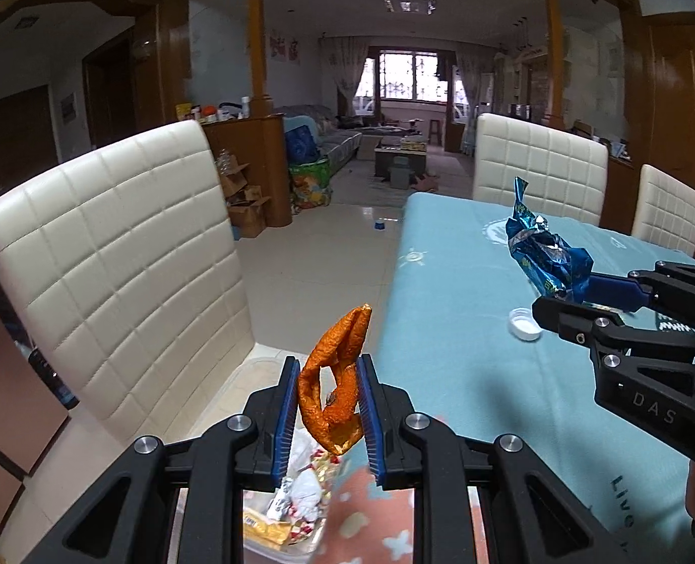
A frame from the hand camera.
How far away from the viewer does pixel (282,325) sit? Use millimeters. It's 1426 millimeters away.
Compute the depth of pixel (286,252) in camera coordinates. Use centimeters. 200.7 centimeters.
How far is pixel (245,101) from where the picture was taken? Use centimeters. Depth: 190.3 centimeters.
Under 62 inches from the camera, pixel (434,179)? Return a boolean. false
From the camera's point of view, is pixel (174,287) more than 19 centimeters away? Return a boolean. true
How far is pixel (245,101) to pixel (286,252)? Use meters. 1.182 meters or so.
